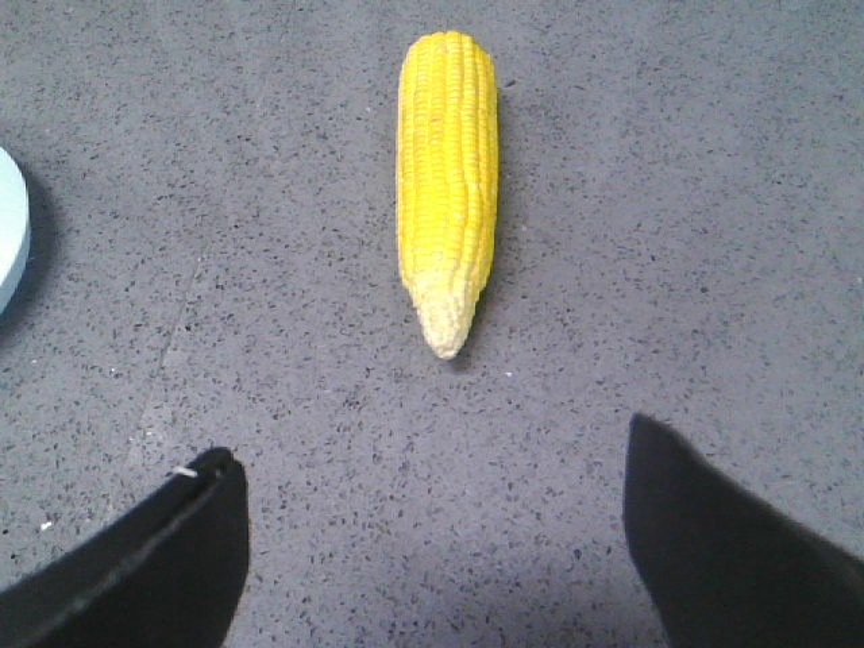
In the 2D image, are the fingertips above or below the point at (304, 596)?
above
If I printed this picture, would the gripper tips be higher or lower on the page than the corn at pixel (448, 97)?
lower
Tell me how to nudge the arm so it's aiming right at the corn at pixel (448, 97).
0.005 meters right; 0.054 meters up
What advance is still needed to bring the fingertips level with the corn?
0.232 meters
